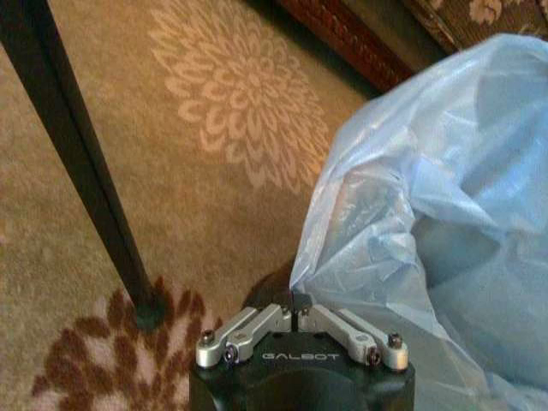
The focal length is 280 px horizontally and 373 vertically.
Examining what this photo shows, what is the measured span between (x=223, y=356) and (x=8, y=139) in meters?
0.353

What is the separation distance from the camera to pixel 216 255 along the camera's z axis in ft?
1.350

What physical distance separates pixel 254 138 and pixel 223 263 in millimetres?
227

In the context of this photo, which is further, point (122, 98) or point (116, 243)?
point (122, 98)

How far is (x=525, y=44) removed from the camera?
0.205m

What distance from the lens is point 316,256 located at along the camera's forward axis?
8.24 inches

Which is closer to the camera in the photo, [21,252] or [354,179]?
[354,179]

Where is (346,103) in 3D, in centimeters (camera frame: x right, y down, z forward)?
(21.4, -24.9, 88.0)

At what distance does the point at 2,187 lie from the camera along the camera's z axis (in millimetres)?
291

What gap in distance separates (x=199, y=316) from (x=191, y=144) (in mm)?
216

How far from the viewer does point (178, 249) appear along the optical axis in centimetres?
38.0

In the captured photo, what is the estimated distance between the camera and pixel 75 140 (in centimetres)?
15.6

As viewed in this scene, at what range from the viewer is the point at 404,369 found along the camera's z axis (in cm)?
12.3

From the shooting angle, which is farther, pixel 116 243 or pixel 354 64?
pixel 354 64

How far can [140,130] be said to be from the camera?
1.369 ft

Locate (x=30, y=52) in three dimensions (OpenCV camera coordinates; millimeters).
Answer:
(-112, -53, 126)

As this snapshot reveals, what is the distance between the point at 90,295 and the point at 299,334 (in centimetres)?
26.4

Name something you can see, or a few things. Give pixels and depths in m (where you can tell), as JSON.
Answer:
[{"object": "black tripod leg", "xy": [86, 171], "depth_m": 0.170}, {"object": "garbage bag", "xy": [446, 223]}]
